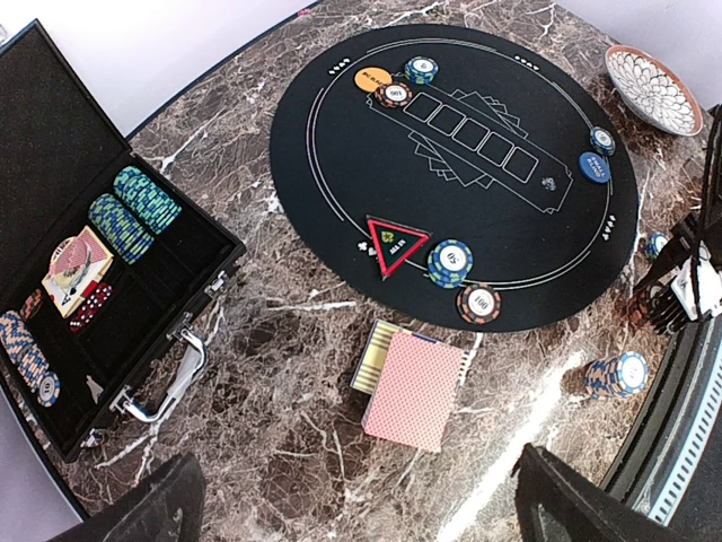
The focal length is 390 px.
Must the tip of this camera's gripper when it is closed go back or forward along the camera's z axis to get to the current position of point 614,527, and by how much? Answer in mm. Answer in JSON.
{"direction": "back", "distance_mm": 44}

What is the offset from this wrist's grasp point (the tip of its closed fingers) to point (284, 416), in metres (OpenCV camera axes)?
(-0.063, 0.077, 0.241)

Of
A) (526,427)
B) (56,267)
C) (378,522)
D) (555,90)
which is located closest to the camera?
(378,522)

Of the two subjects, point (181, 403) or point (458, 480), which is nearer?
point (458, 480)

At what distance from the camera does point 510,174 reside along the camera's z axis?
418 millimetres

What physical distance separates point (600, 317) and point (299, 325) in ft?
1.049

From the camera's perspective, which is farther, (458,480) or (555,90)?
(555,90)

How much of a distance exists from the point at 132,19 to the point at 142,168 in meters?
0.198

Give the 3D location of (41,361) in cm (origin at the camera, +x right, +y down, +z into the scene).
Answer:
(-33.5, 9.6, 31.7)

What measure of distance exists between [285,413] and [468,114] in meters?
0.407

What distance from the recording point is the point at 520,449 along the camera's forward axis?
316 millimetres

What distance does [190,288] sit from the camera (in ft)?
1.162

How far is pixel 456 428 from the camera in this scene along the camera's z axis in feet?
1.072

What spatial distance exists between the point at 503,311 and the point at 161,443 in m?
0.362

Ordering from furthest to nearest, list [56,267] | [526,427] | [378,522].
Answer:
[56,267], [526,427], [378,522]

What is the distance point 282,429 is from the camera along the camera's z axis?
1.080 ft

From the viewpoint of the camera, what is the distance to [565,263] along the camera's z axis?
0.378 meters

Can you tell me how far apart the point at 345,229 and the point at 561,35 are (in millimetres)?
558

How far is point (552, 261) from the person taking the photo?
1.246ft

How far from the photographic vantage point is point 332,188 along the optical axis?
0.413m

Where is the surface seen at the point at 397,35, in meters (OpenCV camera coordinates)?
(0.071, -0.360, 0.511)

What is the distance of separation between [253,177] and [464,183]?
0.780ft

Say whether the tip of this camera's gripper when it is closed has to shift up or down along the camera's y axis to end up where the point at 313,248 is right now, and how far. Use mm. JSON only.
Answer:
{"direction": "up", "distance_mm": 78}

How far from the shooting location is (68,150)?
342 mm

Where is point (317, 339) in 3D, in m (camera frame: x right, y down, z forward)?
(-0.031, 0.062, 0.358)

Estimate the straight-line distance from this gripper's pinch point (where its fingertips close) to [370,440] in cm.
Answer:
25.2

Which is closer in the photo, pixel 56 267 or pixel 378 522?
pixel 378 522
